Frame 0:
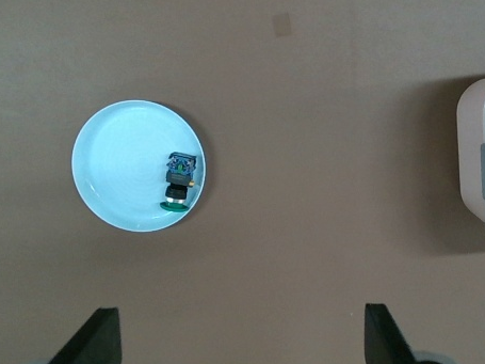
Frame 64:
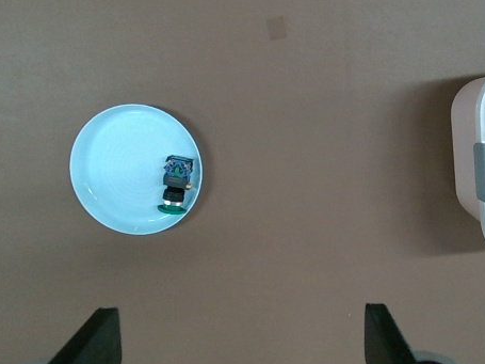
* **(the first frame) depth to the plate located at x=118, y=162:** 0.583 m
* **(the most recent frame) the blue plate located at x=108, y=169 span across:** 0.186 m
